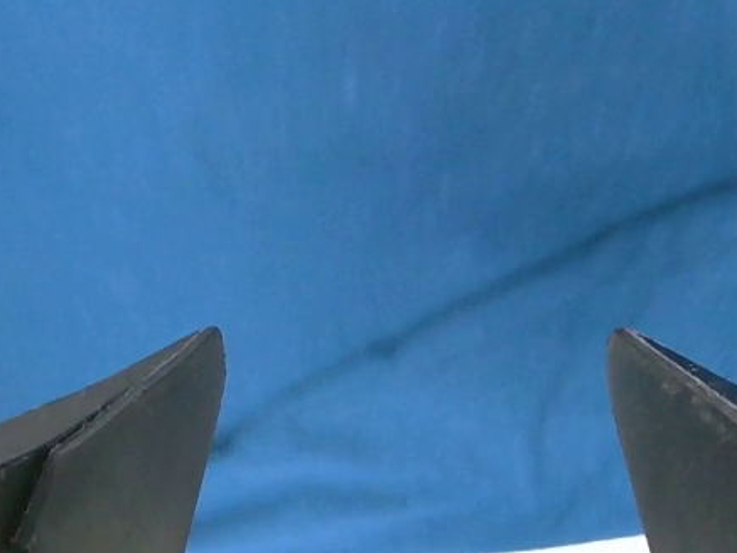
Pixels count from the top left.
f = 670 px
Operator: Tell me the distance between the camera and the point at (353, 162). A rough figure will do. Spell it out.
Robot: Two hundred eighteen millimetres.
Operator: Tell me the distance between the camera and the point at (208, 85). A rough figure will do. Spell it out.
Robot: Two hundred twenty-two millimetres.
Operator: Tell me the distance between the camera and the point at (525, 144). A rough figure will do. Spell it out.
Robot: One hundred ninety-eight millimetres.
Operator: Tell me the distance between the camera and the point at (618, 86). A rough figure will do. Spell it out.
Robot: One hundred eighty-three millimetres.
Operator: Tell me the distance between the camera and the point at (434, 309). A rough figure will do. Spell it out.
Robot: Two hundred thirty-three millimetres.
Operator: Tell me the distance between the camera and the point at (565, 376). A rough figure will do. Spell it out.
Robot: Two hundred thirty-one millimetres.
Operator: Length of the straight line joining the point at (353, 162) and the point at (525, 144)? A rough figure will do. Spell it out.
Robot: Fifty-six millimetres.
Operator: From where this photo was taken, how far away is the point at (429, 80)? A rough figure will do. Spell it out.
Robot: One hundred ninety-nine millimetres.
